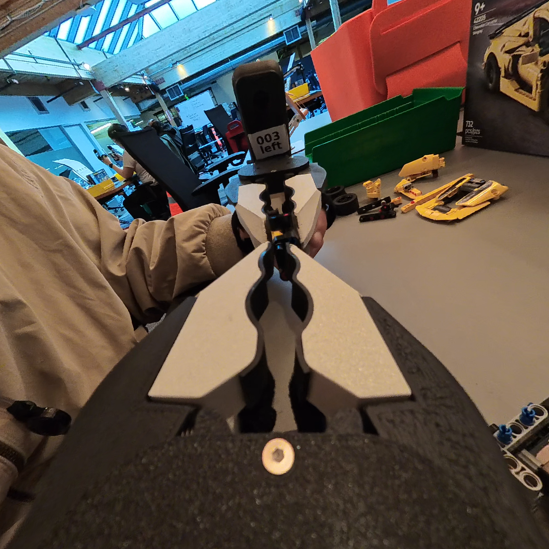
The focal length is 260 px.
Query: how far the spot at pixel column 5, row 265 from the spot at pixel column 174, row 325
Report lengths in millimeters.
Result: Around 305 millimeters
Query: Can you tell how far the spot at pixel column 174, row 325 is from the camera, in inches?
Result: Around 3.4 inches
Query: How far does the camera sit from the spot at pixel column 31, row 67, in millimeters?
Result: Around 4703 millimeters
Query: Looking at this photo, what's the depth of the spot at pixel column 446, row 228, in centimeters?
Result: Around 33.0 centimeters
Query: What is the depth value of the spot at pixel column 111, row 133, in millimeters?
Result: Around 1116 millimeters
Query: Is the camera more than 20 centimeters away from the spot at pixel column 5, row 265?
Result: Yes
